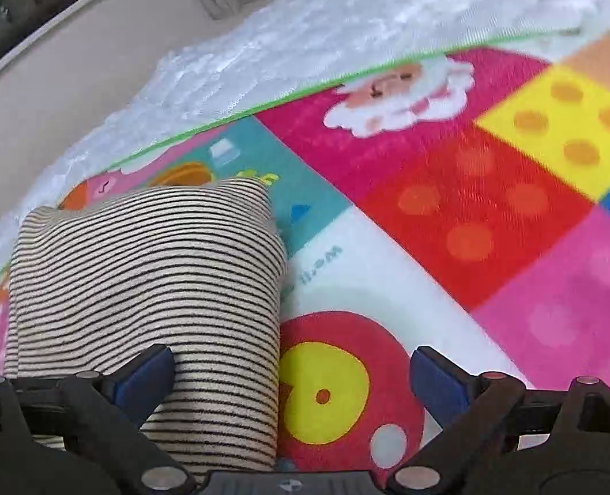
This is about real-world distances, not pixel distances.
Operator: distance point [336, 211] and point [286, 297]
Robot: 6.2 cm
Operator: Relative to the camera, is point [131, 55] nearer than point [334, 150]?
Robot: nope
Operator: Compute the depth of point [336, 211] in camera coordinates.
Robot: 25.3 cm
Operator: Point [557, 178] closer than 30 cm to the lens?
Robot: yep
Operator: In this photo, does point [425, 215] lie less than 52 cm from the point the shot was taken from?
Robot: yep
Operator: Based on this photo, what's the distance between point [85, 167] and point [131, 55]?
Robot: 114.3 cm
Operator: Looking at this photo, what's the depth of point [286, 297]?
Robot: 22.4 cm
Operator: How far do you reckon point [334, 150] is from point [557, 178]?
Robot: 15.4 cm
